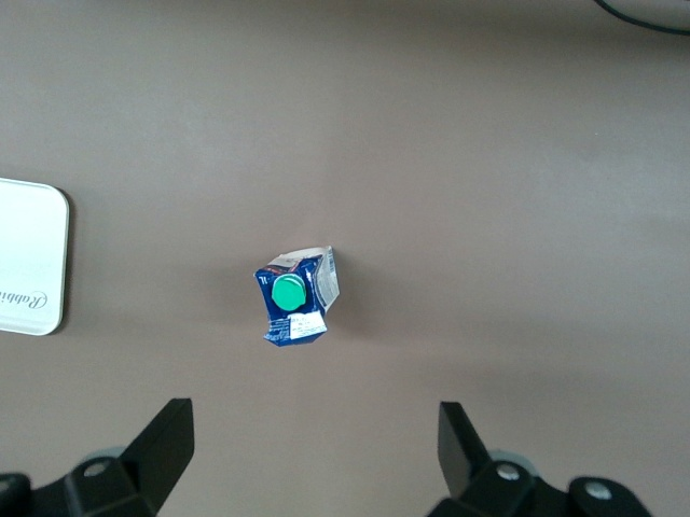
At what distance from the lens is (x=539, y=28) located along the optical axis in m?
0.544

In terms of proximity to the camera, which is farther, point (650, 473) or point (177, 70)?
point (650, 473)

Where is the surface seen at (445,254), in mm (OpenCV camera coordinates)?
(137, -8, 582)

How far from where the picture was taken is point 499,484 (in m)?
0.100

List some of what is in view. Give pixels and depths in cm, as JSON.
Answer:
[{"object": "milk carton", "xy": [297, 296], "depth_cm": 40.2}]

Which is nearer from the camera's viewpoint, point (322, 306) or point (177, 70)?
point (322, 306)

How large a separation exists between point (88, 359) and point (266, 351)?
26.9 cm

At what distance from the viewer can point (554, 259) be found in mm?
578

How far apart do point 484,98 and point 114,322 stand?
612 millimetres

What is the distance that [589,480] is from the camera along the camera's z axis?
99 millimetres

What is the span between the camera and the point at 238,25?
555 mm

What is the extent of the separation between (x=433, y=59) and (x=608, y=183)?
11.46 inches

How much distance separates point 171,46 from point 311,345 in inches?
17.89

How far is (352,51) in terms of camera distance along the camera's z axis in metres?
0.555

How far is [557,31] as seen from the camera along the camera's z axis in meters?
0.544

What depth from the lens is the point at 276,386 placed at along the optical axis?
2.008 ft

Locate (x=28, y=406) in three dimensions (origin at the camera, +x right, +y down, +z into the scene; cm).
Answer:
(-48.5, 22.3, 62.8)

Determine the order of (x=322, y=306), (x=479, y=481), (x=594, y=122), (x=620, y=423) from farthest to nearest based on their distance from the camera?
1. (x=620, y=423)
2. (x=594, y=122)
3. (x=322, y=306)
4. (x=479, y=481)
